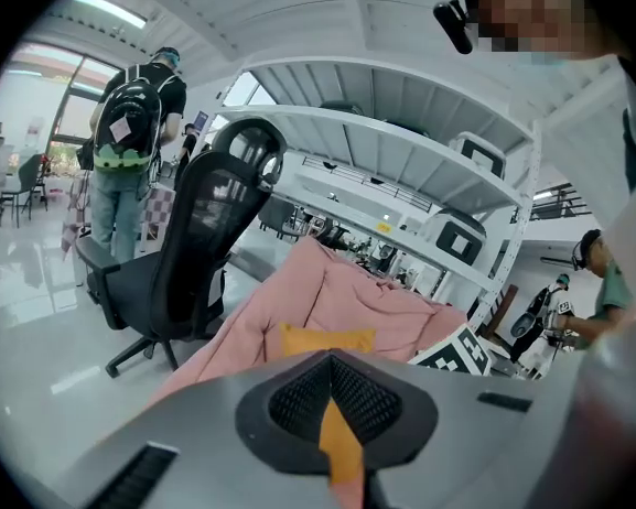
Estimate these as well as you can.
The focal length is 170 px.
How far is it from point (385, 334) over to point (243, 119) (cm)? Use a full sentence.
distance from point (385, 334) to point (243, 119) is roughly 72.2 cm
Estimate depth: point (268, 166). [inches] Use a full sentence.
Point (268, 166) sits 20.3 in from the camera.
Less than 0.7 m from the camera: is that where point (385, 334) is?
Yes
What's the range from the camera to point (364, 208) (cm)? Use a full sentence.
The range from the camera to point (364, 208) is 561.1 cm.
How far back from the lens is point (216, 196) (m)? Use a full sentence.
In camera coordinates, point (216, 196) has a depth of 0.389 m.
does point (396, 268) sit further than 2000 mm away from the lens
Yes
